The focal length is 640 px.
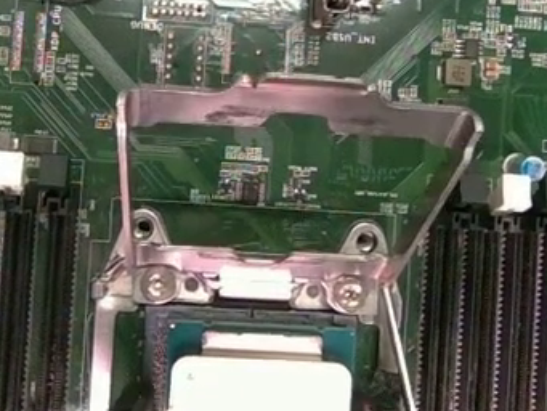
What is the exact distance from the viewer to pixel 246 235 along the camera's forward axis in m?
0.16

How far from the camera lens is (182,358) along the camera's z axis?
0.493 ft

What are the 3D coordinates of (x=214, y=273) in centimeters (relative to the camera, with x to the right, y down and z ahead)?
(-1.5, 1.6, 15.5)

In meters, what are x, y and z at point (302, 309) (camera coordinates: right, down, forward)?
(0.007, 0.025, 0.159)

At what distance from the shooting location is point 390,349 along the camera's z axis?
0.544 feet

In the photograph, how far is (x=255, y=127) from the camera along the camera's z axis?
160mm

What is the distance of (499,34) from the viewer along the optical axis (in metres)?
0.17

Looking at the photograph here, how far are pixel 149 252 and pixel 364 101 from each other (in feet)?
0.21

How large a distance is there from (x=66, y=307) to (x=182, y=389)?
0.03 meters

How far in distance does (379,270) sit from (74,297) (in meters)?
0.07

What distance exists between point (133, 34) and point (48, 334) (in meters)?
0.08

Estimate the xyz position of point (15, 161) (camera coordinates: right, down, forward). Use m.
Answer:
(-0.056, -0.010, 0.134)

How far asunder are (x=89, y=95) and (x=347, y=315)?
0.08 meters

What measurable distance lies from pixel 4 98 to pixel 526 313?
0.14 meters

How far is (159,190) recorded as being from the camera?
0.16 metres

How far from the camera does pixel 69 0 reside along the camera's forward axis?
0.15 metres

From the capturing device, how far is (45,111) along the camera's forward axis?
152 mm

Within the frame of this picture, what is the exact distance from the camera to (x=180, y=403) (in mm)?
147
